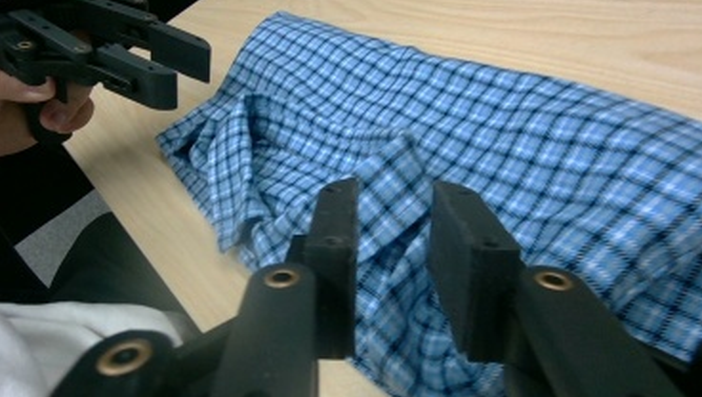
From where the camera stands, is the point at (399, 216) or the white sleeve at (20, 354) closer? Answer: The point at (399, 216) is nearer the lens.
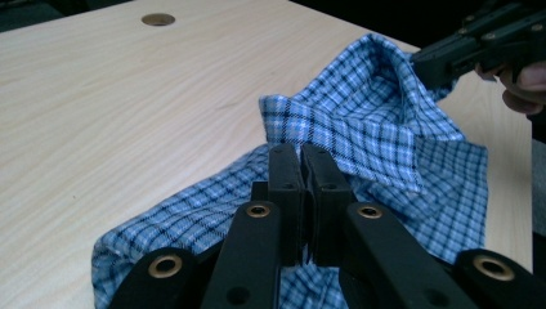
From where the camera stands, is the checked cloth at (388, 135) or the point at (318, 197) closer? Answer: The point at (318, 197) is nearer the lens.
